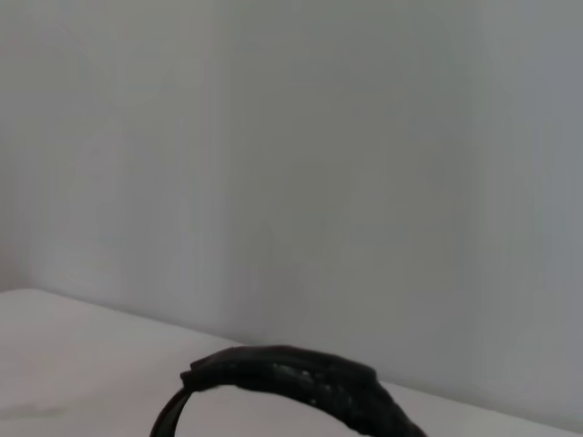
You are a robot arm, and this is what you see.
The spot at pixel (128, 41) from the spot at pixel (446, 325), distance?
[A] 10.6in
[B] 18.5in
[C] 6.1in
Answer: [B]
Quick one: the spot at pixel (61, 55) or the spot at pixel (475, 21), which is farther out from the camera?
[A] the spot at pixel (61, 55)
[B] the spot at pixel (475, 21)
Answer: [A]
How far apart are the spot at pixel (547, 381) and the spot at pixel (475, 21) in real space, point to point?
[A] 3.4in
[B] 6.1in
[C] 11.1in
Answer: [C]
